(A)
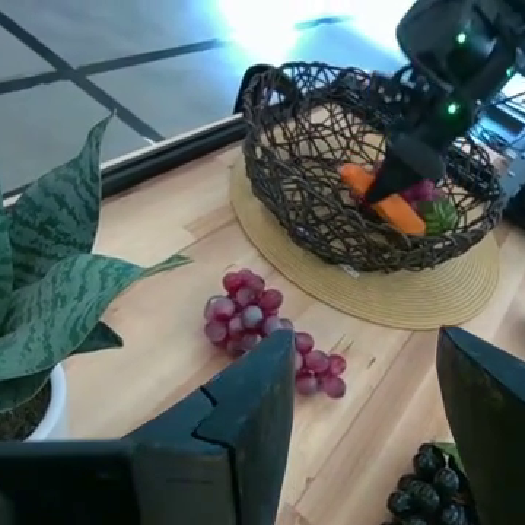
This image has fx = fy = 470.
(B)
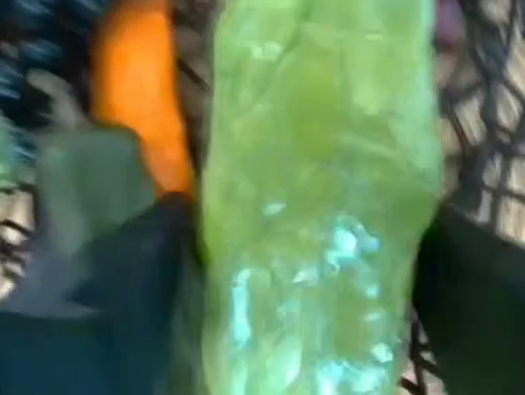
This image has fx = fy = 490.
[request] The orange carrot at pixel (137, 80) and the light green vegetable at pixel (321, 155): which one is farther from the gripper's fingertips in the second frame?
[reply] the orange carrot
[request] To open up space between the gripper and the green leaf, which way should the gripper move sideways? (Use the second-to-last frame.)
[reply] right
